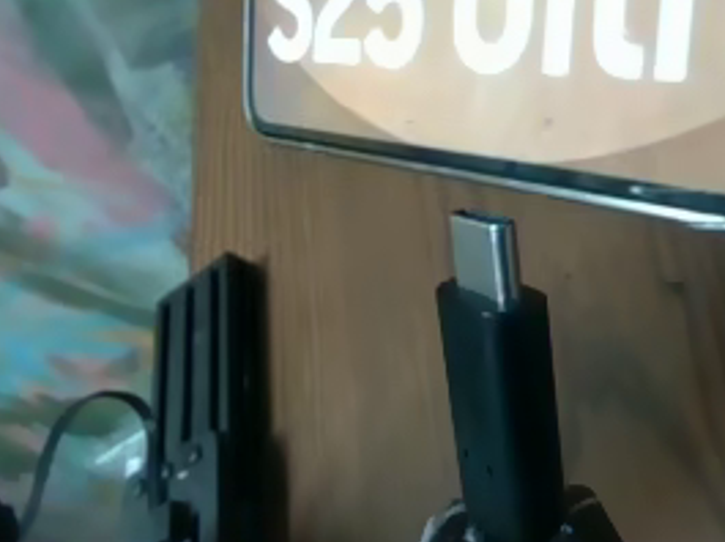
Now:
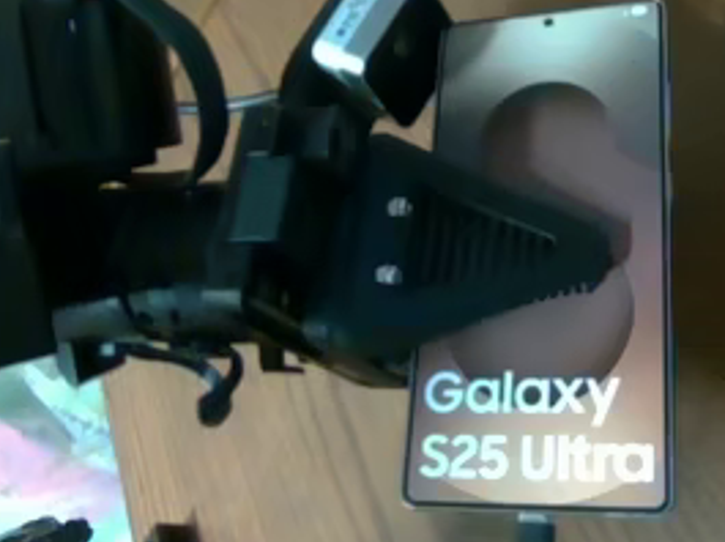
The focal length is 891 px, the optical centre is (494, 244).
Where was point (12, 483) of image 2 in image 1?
[61, 158]
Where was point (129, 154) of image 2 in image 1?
moved
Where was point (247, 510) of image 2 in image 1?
[332, 275]
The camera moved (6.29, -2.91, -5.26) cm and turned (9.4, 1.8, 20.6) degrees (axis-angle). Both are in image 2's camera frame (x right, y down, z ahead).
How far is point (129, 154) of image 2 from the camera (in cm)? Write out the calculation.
Match in image 1: it moved, so can't triangulate
Depth ~ 29.0 cm
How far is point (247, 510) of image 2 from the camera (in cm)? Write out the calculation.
Match in image 1: (332, 275)
Lens distortion: small
Without the rotation = (332, 275) rotated by (-9.4, -1.8, -20.6) degrees = (348, 483)
Disparity in x = 348 - 247 = 101 px
Pixels from centre = 348 - 494 = -146 px
Depth = (focal length * move right - pixels from centre * move ahead) / disparity = (891 * 6.29 - (-146) * (-5.26)) / 101 = (5604.39 - 767.96) / 101 = 4836.43 / 101 = 47.9 cm
